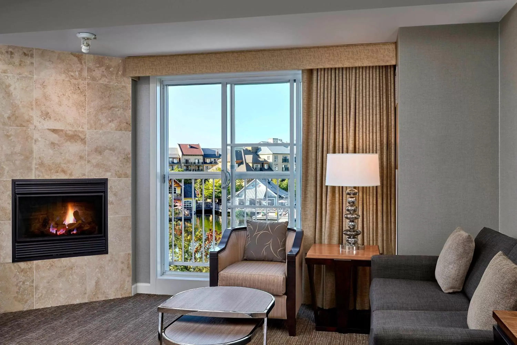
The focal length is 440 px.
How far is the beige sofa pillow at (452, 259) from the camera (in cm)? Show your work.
Endpoints: (464, 231), (443, 292)
True span ≈ 39.3 cm
Span in the image = √((464 - 443)² + (292 - 231)²) = 65 px
Depth = focal length × true span / span in the image = 440 × 39.3 / 65 = 266.0 cm
